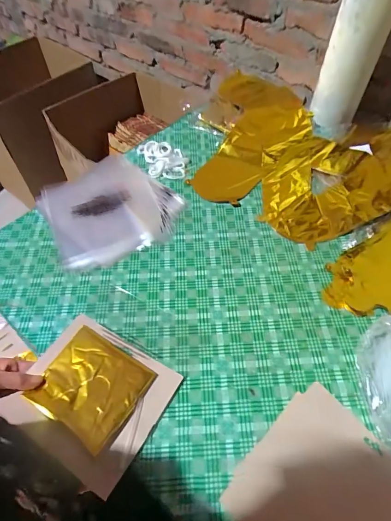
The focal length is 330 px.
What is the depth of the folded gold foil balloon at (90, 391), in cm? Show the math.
Edges: (118, 345), (54, 420)
True span ≈ 13.3 cm
Span in the image = √((118 − 54)² + (420 − 345)²) = 99 px
Depth = focal length × true span / span in the image = 330 × 13.3 / 99 = 44.3 cm
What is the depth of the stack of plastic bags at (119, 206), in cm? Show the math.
Edges: (59, 257), (182, 199)
True span ≈ 26.2 cm
Span in the image = √((182 − 59)² + (257 − 199)²) = 136 px
Depth = focal length × true span / span in the image = 330 × 26.2 / 136 = 63.6 cm
